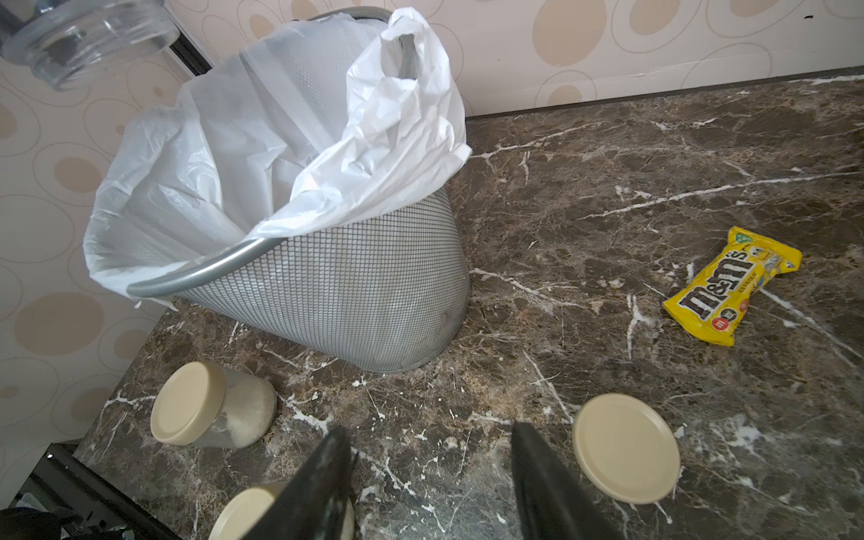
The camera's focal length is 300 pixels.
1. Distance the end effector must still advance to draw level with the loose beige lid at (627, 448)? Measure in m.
0.114 metres or so.
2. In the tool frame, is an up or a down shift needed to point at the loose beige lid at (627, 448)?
You'd move down.
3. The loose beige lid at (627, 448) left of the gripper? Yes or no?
no
